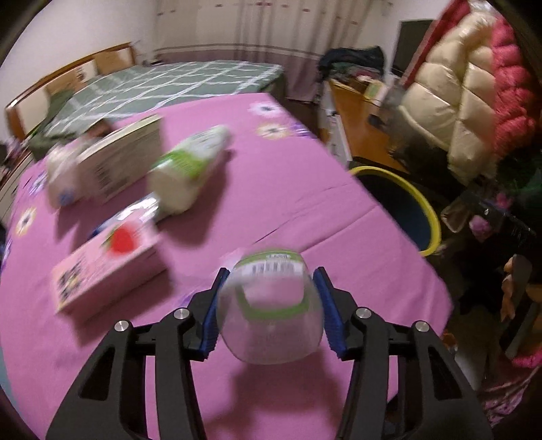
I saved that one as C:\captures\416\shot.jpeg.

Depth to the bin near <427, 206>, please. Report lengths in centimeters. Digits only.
36.8
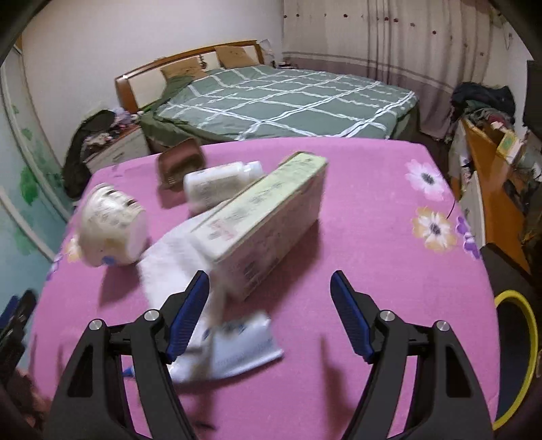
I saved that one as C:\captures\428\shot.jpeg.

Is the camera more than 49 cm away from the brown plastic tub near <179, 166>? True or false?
false
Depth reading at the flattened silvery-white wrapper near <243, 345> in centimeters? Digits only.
12.2
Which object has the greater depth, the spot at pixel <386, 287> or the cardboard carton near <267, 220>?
spot at pixel <386, 287>
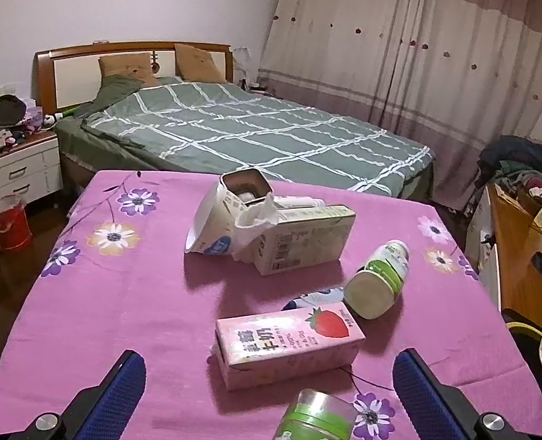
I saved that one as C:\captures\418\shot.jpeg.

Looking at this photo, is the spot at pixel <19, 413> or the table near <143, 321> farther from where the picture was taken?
table near <143, 321>
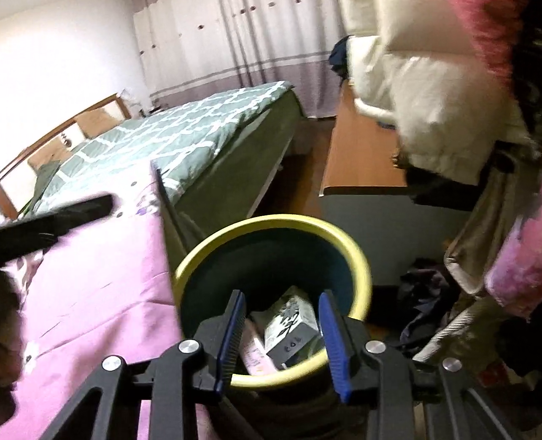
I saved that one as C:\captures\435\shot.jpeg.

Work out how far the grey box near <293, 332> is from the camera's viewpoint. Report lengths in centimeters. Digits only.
30.6
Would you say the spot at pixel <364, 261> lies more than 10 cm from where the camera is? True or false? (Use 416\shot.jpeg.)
true
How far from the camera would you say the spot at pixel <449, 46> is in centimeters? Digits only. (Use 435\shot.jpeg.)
15.2
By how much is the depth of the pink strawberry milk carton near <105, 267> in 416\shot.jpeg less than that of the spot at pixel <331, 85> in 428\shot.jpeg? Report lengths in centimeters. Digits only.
118.2
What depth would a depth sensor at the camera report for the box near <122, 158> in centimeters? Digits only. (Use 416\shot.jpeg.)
19.9
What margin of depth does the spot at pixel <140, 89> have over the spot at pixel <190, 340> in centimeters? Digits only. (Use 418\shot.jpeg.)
165.4
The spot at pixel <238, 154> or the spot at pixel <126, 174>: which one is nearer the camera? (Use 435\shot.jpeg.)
spot at pixel <126, 174>
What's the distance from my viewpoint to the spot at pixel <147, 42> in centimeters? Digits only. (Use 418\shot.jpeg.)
215.7
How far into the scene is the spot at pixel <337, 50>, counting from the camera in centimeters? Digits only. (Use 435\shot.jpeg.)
180.1
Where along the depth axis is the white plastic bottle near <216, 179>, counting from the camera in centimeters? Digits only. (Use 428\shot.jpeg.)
20.5
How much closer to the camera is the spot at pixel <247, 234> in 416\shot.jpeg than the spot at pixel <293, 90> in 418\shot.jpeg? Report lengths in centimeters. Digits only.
314.0
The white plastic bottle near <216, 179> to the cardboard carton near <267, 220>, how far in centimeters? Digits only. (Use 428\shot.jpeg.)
10.4
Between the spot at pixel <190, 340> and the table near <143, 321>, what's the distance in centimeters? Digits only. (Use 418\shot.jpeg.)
5.1
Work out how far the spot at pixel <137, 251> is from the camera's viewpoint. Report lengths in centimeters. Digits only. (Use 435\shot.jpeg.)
29.3
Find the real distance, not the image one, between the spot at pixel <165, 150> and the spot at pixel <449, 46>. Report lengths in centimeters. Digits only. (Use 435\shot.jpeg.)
126.9
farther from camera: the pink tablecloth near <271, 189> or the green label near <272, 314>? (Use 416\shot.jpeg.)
pink tablecloth
